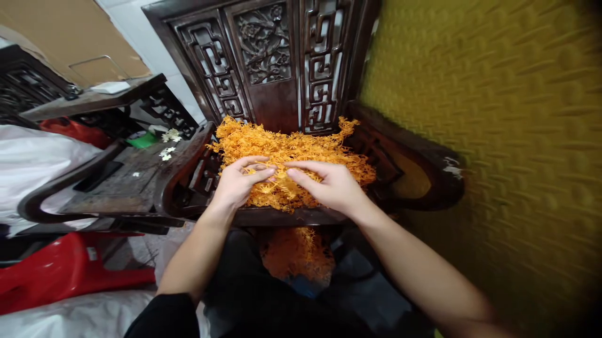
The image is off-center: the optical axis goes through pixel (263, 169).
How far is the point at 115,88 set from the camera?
1.240ft

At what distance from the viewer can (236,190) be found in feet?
0.808

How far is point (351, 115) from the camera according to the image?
21.92 inches

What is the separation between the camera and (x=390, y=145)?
1.287 ft

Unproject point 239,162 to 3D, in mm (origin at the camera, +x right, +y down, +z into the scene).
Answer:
(-45, -17, 278)

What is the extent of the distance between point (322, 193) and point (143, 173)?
0.601 metres

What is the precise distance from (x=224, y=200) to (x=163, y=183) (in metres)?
0.226

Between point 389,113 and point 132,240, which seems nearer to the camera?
point 389,113

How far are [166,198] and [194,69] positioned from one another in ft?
1.840

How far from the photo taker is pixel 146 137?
0.675 m

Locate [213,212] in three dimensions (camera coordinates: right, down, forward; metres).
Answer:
(-0.084, 0.096, 0.247)

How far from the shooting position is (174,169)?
0.412m

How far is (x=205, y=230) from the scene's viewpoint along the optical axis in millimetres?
249

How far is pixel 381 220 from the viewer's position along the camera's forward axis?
195 mm

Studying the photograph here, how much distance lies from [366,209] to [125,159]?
0.869 meters

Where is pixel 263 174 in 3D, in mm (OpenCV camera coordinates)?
(0, 14, 272)

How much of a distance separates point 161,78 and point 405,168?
2.787ft

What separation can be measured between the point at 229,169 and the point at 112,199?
0.484 metres

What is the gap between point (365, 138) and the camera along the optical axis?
49.9 cm

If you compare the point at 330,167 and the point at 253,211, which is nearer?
the point at 330,167

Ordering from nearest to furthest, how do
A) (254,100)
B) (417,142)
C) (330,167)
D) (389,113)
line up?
(330,167) → (417,142) → (389,113) → (254,100)

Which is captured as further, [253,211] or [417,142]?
[253,211]

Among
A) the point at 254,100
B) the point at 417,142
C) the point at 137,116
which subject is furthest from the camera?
the point at 137,116
